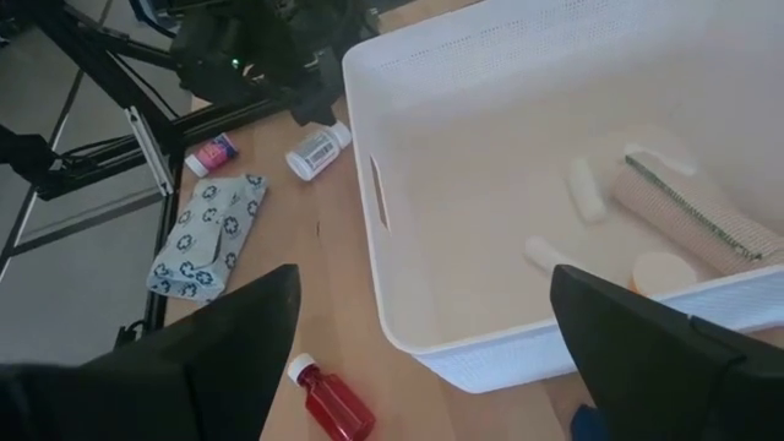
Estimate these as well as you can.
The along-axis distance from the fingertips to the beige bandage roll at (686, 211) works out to 0.26 m.
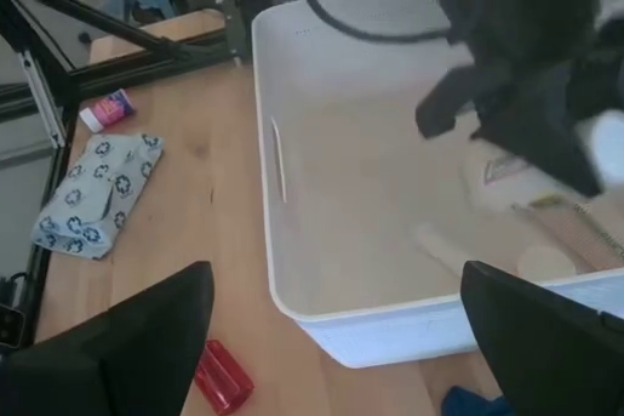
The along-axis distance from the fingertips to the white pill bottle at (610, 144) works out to 0.14 m.
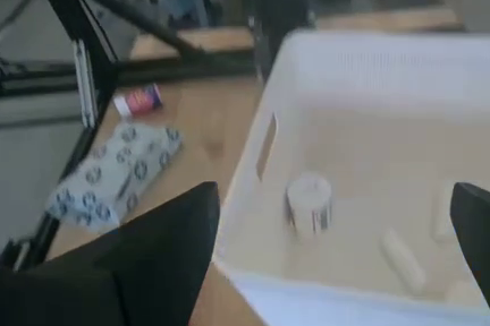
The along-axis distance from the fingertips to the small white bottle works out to 0.27 m.
